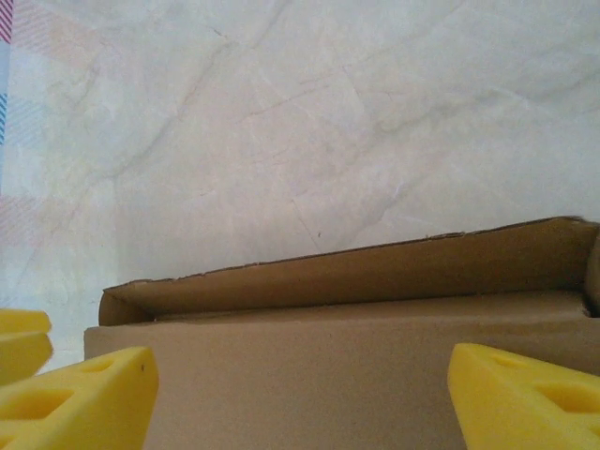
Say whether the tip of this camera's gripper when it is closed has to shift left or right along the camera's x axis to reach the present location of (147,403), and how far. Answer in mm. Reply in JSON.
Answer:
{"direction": "left", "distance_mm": 38}

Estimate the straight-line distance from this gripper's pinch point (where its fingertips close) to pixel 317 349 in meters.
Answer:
0.040

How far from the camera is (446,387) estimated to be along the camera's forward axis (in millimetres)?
105

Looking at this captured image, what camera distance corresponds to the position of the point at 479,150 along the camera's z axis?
0.496ft

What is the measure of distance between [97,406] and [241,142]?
0.192 m

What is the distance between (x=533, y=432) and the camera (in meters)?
0.062

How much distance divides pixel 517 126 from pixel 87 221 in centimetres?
38.1

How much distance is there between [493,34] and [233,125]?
6.12 inches

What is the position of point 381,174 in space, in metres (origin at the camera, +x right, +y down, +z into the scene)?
(0.041, -0.025, 0.178)

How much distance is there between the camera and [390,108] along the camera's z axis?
17.7 cm

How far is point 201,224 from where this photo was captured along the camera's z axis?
26.1 cm

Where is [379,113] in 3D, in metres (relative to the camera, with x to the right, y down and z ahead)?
(0.041, -0.055, 0.180)

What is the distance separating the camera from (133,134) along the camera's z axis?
0.326 m

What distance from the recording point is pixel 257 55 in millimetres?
235

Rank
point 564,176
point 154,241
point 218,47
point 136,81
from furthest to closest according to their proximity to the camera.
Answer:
point 136,81
point 154,241
point 218,47
point 564,176

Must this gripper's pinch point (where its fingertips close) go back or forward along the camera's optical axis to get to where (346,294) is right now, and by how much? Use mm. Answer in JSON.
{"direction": "forward", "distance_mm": 63}

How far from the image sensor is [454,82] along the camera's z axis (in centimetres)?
15.9

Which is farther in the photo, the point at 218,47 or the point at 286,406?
the point at 218,47

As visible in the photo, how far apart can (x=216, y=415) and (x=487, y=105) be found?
181 mm

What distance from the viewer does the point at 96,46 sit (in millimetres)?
383

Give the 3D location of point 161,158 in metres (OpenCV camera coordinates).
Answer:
(-0.108, -0.054, 0.296)

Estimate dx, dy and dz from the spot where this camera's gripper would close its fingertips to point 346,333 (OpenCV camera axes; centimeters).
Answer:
(1.6, 0.1, 3.1)

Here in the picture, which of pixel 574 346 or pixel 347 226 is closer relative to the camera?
pixel 574 346

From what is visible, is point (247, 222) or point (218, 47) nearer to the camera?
point (247, 222)

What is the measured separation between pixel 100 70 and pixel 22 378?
0.307 meters

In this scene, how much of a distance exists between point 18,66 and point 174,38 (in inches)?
16.41

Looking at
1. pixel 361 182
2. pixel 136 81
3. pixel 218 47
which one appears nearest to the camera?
pixel 361 182
